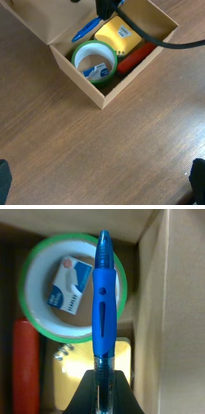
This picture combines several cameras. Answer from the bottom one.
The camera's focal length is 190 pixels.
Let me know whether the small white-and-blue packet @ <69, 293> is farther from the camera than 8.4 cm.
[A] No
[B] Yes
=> B
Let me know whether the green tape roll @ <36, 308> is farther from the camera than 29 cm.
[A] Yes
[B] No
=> B
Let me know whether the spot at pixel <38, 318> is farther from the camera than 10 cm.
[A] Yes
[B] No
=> A
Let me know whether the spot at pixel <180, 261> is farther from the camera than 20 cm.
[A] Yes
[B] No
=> B
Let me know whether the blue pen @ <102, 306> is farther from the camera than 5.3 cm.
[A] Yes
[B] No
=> A
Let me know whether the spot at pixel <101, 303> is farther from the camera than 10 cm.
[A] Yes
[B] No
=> B
